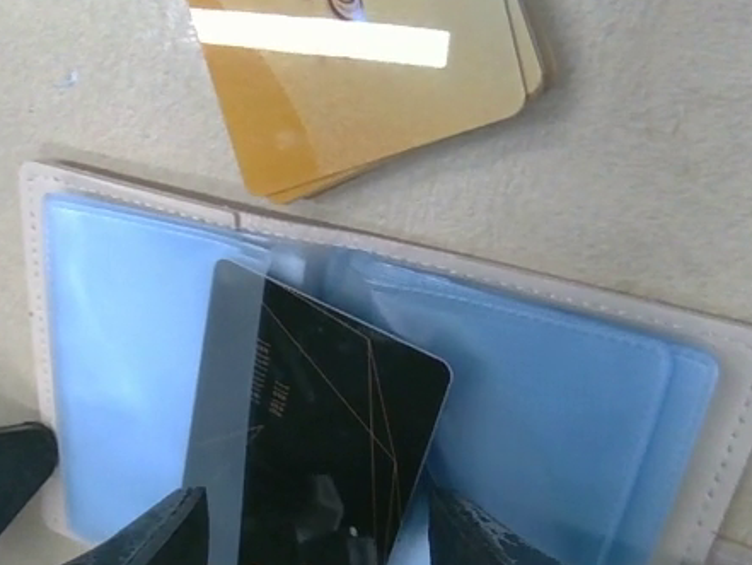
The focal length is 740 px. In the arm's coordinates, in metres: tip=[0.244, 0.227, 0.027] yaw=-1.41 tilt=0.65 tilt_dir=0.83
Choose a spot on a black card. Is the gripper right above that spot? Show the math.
Black card: pixel (350, 388)
Where the gripper would land: (335, 493)
Gap right in the image ≈ 0.004 m
Gap up in the image ≈ 0.024 m
Image right, in the arm's axes = (cos(yaw), sin(yaw)) = (cos(-1.41), sin(-1.41)) = (0.160, -0.987)
Image up, in the arm's axes = (-sin(yaw), cos(yaw)) = (0.987, 0.160)
Move = gap right * image right + gap up * image up = 0.004 * (0.160, -0.987) + 0.024 * (0.987, 0.160) = (0.024, 0.000) m
New position = tip + move = (0.244, 0.227) + (0.024, 0.000) = (0.268, 0.227) m
Length of the move = sqrt(0.024^2 + 0.000^2) = 0.024 m
Lined up (within 0.02 m)? 0.024 >= 0.02, so no
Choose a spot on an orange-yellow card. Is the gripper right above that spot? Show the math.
Orange-yellow card: pixel (358, 50)
Where the gripper would land: (335, 493)
Gap right in the image ≈ 0.006 m
Gap up in the image ≈ 0.085 m
Image right, in the arm's axes = (cos(yaw), sin(yaw)) = (cos(-1.41), sin(-1.41)) = (0.160, -0.987)
Image up, in the arm's axes = (-sin(yaw), cos(yaw)) = (0.987, 0.160)
Move = gap right * image right + gap up * image up = 0.006 * (0.160, -0.987) + 0.085 * (0.987, 0.160) = (0.085, 0.008) m
New position = tip + move = (0.244, 0.227) + (0.085, 0.008) = (0.329, 0.235) m
Length of the move = sqrt(0.085^2 + 0.008^2) = 0.085 m
Lined up (within 0.02 m)? 0.085 >= 0.02, so no
